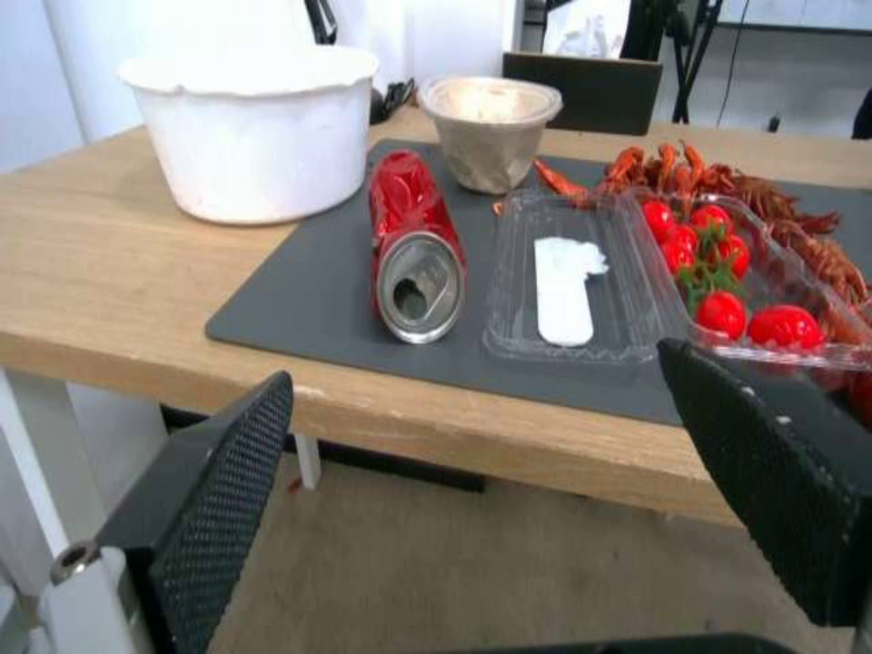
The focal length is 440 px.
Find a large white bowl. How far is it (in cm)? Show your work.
Pixel: (259, 134)
Edge pixels: (153, 144), (367, 128)
Size in the image = √((367 - 153)² + (144 - 128)²) = 215 px
True size ≈ 18.5 cm
Depth = focal length · true size / size in the image = 440 · 18.5 / 215 = 37.9 cm
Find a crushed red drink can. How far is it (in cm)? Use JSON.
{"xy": [419, 264], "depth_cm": 26.3}
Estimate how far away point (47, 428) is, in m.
0.51
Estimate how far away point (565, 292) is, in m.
0.31
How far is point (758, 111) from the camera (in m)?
2.30
